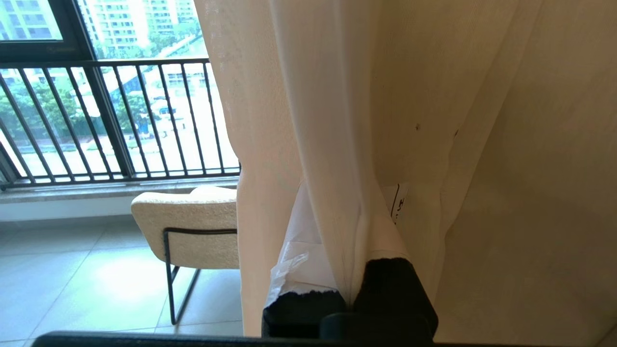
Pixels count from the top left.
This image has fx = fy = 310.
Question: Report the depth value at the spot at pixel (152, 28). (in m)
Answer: 1.694 meters

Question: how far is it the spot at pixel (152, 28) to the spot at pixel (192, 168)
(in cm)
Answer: 89.5 centimeters

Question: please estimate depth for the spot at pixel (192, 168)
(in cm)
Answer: 216.0 centimeters

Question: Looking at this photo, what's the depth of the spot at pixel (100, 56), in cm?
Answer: 173.4 centimeters

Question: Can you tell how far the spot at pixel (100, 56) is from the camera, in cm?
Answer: 173.5 centimeters

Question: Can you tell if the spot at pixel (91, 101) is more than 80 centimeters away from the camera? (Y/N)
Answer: Y

